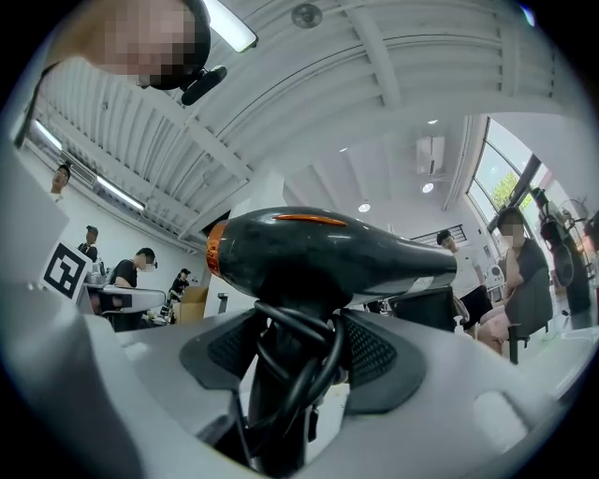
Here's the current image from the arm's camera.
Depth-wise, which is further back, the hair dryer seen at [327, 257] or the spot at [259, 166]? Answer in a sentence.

Seen from the camera, of the hair dryer seen at [327, 257] and the spot at [259, 166] the further one is the spot at [259, 166].

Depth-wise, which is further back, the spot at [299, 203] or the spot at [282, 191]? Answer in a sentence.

Seen from the camera, of the spot at [299, 203] and the spot at [282, 191] the further one is the spot at [299, 203].

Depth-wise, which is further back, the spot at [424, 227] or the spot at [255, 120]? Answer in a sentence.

Seen from the camera, of the spot at [424, 227] and the spot at [255, 120] the further one is the spot at [424, 227].

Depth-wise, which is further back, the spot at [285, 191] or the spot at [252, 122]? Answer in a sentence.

Seen from the camera, of the spot at [285, 191] and the spot at [252, 122] the further one is the spot at [285, 191].

